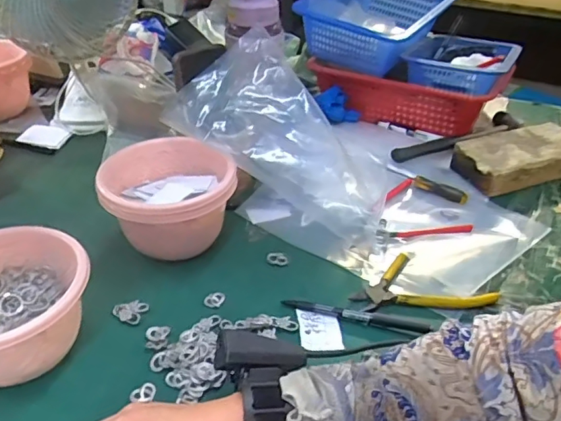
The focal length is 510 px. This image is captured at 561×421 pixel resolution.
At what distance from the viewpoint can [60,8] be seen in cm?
73.3

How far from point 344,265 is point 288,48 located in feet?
1.831

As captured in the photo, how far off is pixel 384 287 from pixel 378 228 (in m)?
0.115

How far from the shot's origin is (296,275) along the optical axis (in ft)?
1.891

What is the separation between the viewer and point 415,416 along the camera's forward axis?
0.374m

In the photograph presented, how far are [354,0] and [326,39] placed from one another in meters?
0.217

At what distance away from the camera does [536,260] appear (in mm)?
607

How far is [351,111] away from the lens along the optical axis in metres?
0.865

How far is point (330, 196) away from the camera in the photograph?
65.4cm

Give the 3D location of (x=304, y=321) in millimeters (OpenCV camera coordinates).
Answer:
(24, 112, 522)

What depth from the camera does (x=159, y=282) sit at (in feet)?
1.838

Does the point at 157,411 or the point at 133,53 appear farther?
the point at 133,53

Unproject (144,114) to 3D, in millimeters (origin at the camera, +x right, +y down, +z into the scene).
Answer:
(-221, -155, 830)

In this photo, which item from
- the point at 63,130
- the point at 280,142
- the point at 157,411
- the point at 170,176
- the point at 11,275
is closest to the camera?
the point at 157,411

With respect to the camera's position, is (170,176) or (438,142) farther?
(438,142)

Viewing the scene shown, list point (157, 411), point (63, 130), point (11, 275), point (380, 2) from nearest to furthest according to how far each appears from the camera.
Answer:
point (157, 411)
point (11, 275)
point (63, 130)
point (380, 2)

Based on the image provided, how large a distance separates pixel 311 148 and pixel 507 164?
1.015ft

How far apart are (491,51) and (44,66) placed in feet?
2.668

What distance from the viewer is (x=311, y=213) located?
2.012 feet

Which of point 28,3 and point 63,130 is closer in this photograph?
point 28,3

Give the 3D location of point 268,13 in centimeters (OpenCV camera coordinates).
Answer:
(-1.6, -26.2, 68.0)

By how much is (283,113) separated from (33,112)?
1.810ft

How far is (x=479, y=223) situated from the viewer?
2.137ft
